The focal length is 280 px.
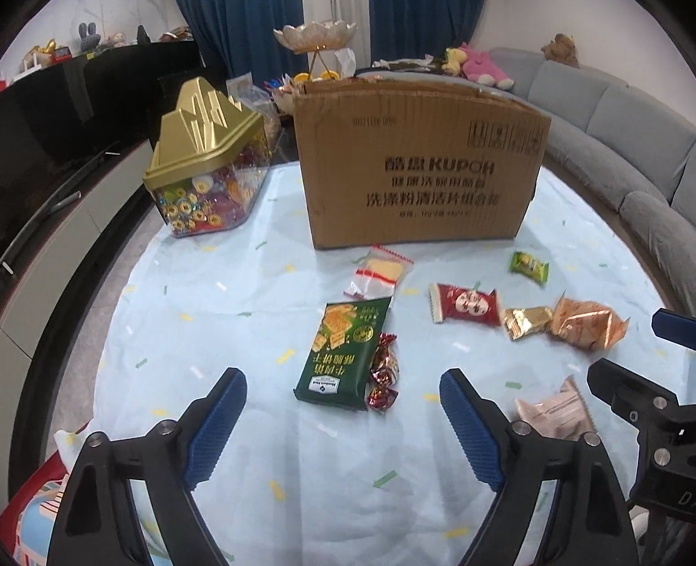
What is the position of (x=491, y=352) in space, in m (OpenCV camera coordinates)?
(0.112, 0.052, 0.190)

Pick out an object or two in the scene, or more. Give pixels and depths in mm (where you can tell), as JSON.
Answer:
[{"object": "tiered snack dish", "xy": [316, 35]}, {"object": "gold-lidded clear candy jar", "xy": [206, 166]}, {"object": "green cracker pack", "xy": [346, 351], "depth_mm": 177}, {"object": "open cardboard box", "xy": [418, 166], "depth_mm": 212}]

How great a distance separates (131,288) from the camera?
0.256m

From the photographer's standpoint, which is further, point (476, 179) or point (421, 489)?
point (476, 179)

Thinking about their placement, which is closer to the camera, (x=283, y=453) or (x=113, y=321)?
(x=283, y=453)

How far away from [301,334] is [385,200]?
0.441 feet

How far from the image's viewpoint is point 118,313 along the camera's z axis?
23.0 centimetres

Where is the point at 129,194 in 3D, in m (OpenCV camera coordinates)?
(-1.122, -0.477, 1.053)

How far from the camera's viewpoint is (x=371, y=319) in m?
0.190

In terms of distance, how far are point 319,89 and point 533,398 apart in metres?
0.374

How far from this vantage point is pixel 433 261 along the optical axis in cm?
25.8

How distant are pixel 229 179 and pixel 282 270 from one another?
13.5 centimetres

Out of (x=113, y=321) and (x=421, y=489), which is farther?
(x=113, y=321)

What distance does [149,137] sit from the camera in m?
1.181

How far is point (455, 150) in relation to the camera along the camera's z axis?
20.2cm

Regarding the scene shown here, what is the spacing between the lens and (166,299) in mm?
244

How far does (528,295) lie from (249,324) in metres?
0.256

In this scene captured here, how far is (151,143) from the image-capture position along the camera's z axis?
3.866ft
